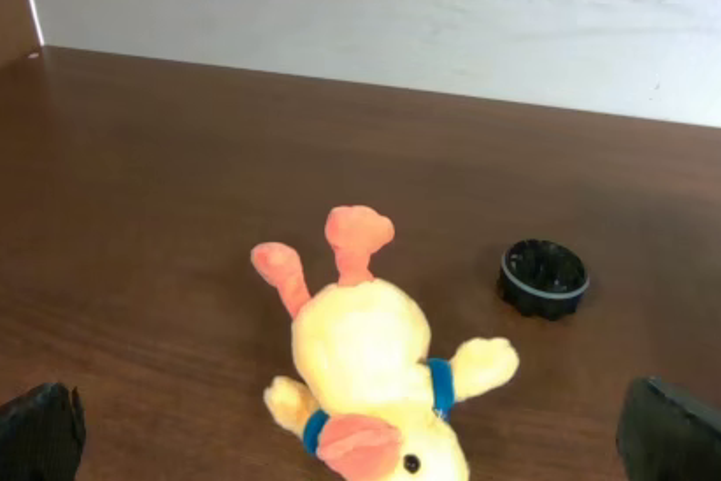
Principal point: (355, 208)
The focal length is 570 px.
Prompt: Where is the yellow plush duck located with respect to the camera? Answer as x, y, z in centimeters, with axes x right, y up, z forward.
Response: (0.4, -8.6, 23.7)

